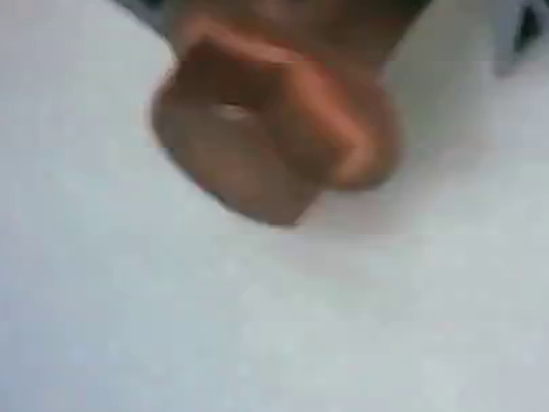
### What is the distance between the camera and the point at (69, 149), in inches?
approximately 4.8 inches

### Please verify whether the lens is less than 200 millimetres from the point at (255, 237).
yes

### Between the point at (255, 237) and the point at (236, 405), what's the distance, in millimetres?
approximately 53 millimetres

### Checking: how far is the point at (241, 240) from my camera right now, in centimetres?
approximately 14.2 centimetres

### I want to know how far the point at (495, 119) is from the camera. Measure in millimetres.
approximately 140 millimetres

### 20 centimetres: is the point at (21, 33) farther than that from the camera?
no

